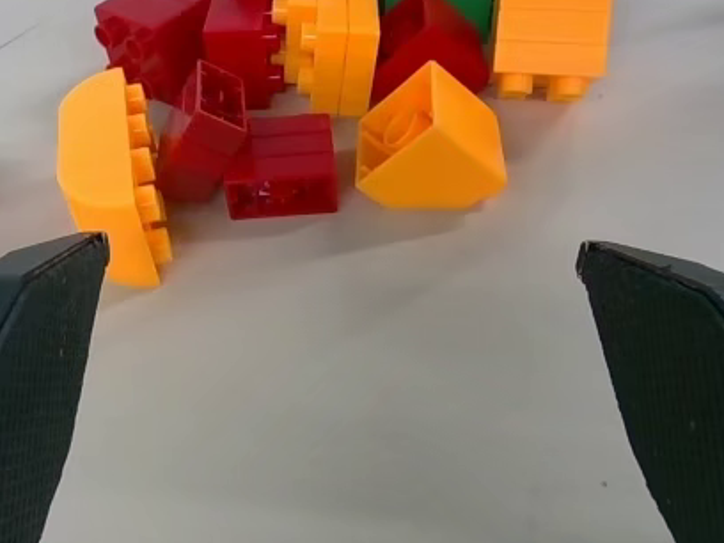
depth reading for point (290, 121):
19 cm.
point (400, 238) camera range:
18 cm.
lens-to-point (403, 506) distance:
13 cm.
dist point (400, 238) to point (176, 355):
6 cm.
